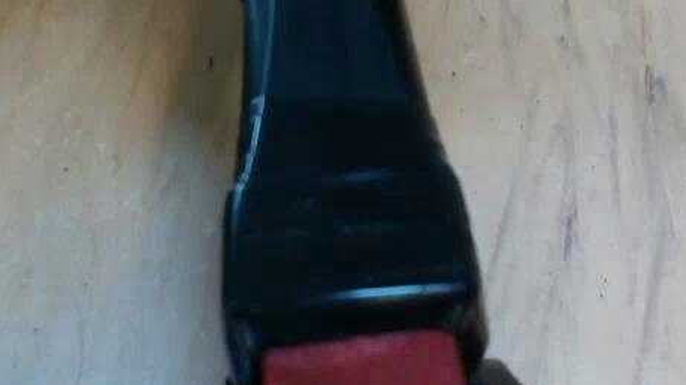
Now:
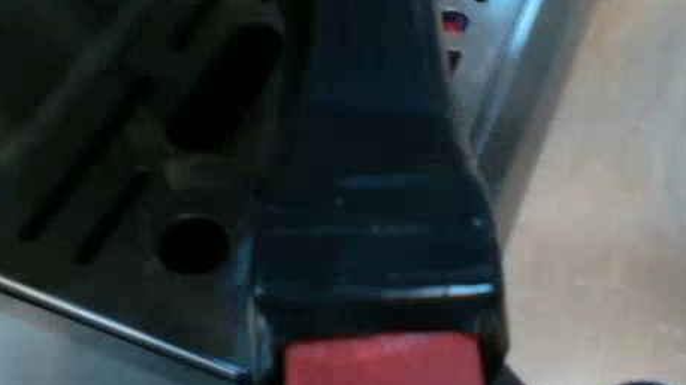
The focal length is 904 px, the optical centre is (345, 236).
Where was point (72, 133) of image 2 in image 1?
out of view
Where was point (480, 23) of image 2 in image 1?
out of view
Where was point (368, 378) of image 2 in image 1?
moved
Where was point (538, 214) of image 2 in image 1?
out of view
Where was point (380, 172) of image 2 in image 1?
moved
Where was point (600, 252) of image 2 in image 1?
[12, 286]
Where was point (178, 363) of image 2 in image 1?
out of view
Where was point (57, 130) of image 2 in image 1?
out of view
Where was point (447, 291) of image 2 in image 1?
moved
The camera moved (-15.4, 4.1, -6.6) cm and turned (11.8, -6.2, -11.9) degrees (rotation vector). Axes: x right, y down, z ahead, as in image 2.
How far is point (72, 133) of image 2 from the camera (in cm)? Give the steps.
In image 1: out of view, so can't triangulate
Estimated depth ≈ 25.0 cm
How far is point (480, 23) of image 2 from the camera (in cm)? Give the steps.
In image 1: out of view, so can't triangulate
Estimated depth ≈ 28.7 cm
